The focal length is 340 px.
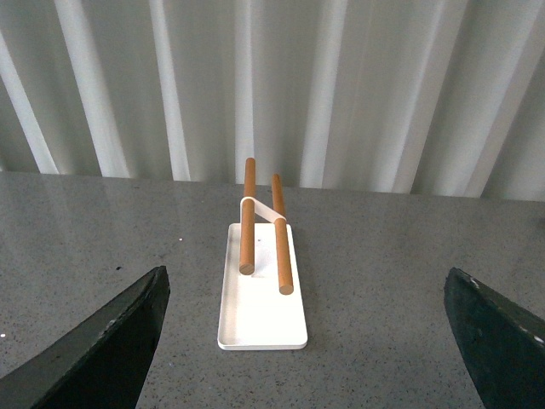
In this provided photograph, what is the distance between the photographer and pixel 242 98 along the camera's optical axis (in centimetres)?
63.7

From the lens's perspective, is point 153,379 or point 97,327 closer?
point 97,327

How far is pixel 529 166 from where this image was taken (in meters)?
0.715

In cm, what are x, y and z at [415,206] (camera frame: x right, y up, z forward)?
(29.5, 0.7, 69.6)

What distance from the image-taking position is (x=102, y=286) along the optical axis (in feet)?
1.544

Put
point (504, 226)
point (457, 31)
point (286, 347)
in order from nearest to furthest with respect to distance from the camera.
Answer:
point (286, 347)
point (457, 31)
point (504, 226)

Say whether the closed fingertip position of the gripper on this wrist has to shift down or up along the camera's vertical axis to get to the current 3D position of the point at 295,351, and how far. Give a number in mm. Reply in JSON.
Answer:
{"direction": "down", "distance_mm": 144}

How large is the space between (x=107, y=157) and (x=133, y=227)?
22.2cm

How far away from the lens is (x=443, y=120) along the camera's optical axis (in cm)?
68.4

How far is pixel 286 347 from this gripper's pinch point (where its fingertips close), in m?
0.327

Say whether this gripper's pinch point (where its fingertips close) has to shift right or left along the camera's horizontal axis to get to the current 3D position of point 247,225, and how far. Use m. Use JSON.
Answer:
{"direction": "left", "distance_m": 0.037}

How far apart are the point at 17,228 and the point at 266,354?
0.486 metres

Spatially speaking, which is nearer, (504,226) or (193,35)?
(193,35)

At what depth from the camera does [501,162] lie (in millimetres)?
729

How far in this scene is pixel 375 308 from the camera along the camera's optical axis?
1.504 feet

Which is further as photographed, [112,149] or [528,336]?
[112,149]

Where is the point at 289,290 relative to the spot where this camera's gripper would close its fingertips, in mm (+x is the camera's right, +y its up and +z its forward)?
(8, -58, 235)

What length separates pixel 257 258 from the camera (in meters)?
0.532

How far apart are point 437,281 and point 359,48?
0.409 m

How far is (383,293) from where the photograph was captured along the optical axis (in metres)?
0.483

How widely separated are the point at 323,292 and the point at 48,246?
0.438 m

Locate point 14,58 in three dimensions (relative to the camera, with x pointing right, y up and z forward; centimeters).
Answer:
(-46.1, 27.1, 60.2)

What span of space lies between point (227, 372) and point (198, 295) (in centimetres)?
12.4

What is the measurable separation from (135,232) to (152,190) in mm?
146

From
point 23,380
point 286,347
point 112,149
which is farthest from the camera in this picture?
point 112,149

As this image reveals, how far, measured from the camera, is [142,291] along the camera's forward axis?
84 millimetres

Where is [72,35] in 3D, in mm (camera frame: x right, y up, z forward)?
(-344, 300, 579)
